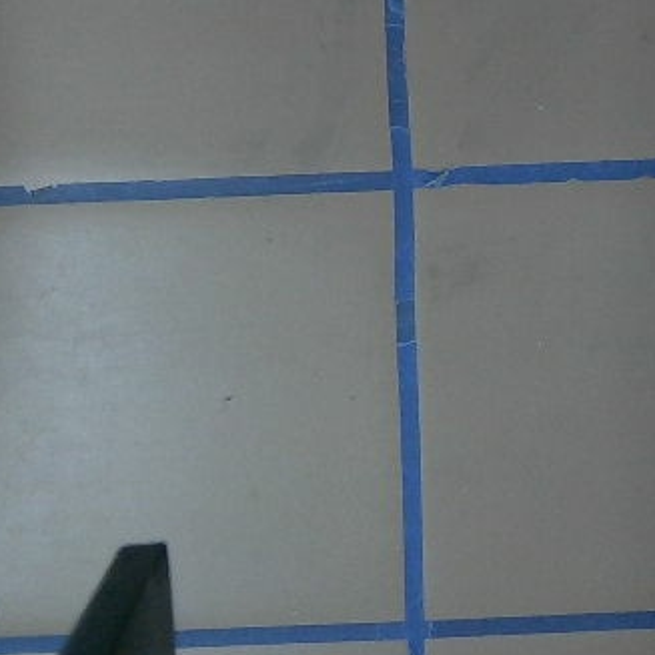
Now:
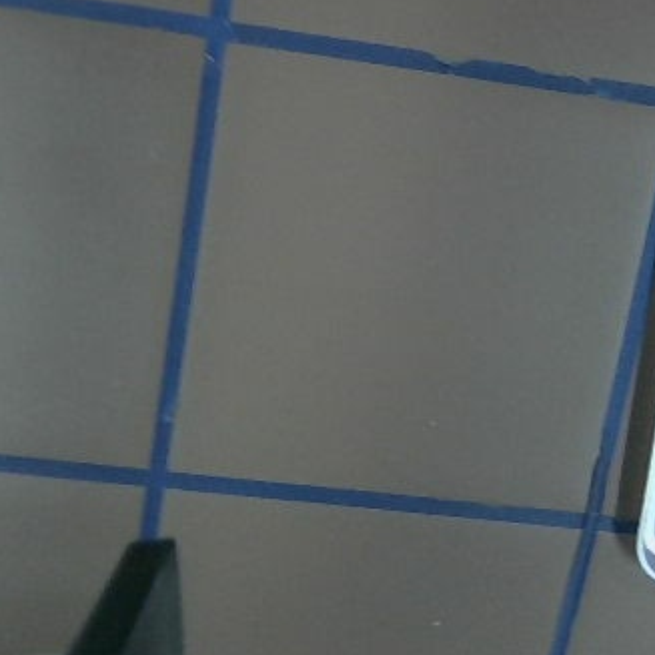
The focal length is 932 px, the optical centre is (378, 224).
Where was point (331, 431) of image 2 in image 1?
out of view
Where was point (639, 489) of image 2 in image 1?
out of view
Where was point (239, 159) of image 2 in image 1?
out of view
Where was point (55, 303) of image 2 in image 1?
out of view
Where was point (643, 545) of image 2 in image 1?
out of view
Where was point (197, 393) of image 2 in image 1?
out of view
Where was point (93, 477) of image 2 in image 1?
out of view
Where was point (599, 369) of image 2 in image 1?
out of view
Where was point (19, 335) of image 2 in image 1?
out of view
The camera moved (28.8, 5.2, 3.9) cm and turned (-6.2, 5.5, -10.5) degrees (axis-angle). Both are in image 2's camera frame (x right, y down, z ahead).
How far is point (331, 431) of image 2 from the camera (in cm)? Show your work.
Same point in image 1: out of view, so can't triangulate
Depth by eye ≈ 50.0 cm
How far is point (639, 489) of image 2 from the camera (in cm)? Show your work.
Same point in image 1: out of view, so can't triangulate
Depth by eye ≈ 52.1 cm
